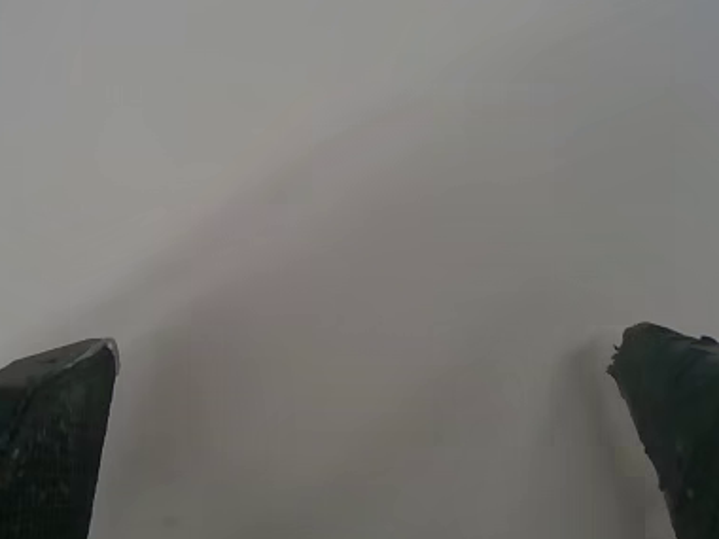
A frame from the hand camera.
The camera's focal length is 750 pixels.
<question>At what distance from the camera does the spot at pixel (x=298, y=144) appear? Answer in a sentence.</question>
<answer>Along the camera's viewing axis, the spot at pixel (x=298, y=144) is 5.2 inches out.</answer>
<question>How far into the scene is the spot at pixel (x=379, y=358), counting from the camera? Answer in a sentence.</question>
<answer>From the lens, the spot at pixel (x=379, y=358) is about 4.5 inches away.</answer>
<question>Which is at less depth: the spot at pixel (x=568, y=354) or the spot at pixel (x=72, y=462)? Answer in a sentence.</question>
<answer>Of the spot at pixel (x=568, y=354) and the spot at pixel (x=72, y=462), nearest the camera position is the spot at pixel (x=72, y=462).</answer>
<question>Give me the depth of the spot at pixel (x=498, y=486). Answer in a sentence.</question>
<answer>The estimated depth of the spot at pixel (x=498, y=486) from the camera is 4.2 inches.</answer>
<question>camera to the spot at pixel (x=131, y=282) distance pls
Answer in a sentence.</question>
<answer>The camera is separated from the spot at pixel (x=131, y=282) by 4.7 inches.</answer>
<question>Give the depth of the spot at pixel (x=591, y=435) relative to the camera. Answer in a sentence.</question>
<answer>The range from the camera to the spot at pixel (x=591, y=435) is 4.3 inches.</answer>
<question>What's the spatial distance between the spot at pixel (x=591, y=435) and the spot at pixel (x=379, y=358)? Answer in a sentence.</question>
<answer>distance from the spot at pixel (x=591, y=435) to the spot at pixel (x=379, y=358) is roughly 1.3 inches</answer>
